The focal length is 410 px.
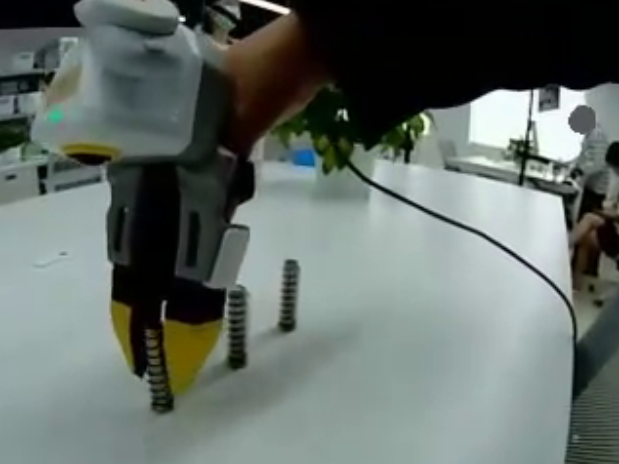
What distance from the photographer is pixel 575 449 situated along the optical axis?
22.0 cm

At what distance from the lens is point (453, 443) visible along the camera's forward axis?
21.2 centimetres

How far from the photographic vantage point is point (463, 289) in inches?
17.97

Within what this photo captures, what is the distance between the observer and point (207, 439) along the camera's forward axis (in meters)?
0.203

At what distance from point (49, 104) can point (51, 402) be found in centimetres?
18.8

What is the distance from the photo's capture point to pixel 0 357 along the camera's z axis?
0.249 meters

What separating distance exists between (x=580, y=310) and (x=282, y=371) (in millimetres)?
2993

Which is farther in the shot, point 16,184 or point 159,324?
point 16,184

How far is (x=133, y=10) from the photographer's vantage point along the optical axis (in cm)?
13.0

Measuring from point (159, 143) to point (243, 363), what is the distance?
0.574ft

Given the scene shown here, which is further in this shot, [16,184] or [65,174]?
[65,174]

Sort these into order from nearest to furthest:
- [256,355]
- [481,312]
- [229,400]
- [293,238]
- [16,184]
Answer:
1. [229,400]
2. [256,355]
3. [481,312]
4. [293,238]
5. [16,184]

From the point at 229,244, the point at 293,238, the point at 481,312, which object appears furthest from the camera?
the point at 293,238

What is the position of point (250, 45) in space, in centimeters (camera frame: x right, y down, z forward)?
(-2.9, -10.3, 20.9)

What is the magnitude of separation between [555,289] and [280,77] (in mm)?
465

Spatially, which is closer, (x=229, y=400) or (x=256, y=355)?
(x=229, y=400)

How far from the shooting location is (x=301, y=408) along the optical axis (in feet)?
0.784

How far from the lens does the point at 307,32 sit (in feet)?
0.667

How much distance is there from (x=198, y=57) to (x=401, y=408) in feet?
0.758

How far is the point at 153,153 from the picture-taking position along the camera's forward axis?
170 millimetres

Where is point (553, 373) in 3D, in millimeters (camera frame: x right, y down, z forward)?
(210, 107, 290)

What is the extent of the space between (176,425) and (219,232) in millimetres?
118

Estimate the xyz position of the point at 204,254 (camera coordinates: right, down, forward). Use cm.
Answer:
(-5.1, 1.0, 19.5)
